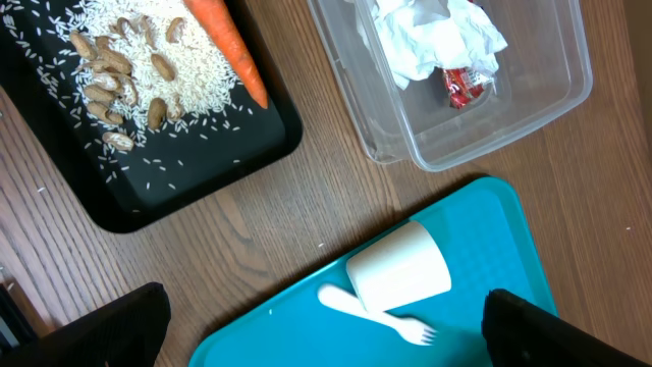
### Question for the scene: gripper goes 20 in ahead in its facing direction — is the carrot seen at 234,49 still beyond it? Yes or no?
no

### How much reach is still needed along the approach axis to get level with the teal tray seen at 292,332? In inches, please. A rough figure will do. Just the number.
7

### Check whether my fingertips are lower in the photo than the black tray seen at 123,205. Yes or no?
yes

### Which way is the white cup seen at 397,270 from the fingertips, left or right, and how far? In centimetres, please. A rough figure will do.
right: 7

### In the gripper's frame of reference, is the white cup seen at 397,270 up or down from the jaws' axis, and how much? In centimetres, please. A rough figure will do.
down: 14

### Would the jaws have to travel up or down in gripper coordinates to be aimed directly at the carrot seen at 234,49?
up

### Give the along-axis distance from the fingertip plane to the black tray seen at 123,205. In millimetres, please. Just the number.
189

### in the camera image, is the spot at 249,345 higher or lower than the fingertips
lower

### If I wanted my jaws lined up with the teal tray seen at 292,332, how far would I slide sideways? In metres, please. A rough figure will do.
left: 0.04

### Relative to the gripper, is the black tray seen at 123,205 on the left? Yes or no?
yes

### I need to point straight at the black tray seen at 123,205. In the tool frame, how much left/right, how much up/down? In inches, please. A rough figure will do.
left: 7; down: 3

